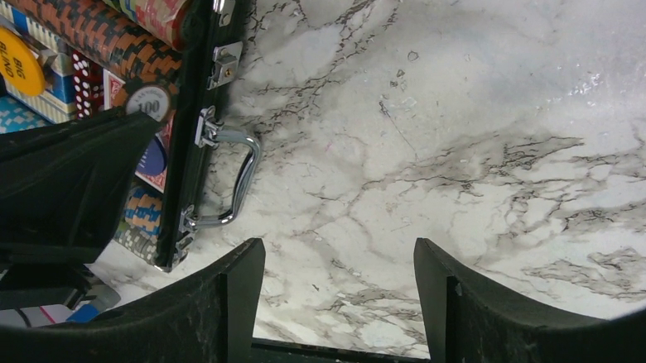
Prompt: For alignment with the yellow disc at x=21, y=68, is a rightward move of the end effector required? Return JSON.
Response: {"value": false}

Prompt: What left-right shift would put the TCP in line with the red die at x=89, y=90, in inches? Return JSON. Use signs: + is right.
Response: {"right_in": -8}

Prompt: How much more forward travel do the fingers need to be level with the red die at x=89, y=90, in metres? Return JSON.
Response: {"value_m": 0.15}

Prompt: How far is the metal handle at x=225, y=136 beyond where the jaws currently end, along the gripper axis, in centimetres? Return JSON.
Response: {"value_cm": 11}

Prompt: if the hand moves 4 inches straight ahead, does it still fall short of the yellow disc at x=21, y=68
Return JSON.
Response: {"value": true}

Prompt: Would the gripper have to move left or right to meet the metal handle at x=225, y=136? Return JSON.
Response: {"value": "left"}

